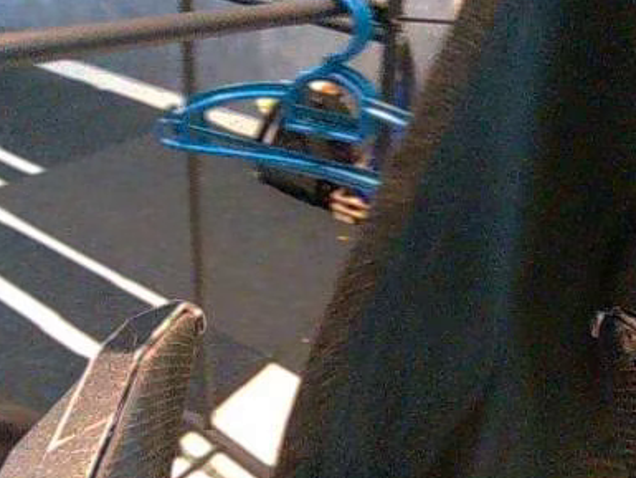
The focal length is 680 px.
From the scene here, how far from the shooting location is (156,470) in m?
0.086

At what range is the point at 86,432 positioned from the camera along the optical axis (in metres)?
0.075

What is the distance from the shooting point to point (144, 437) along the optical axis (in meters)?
0.083

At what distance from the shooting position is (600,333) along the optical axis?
0.340ft

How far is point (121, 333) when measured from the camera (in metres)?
0.094

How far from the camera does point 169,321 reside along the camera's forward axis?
0.309ft

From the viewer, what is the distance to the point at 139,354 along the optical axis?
0.283 ft

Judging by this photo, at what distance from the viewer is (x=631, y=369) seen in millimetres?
93
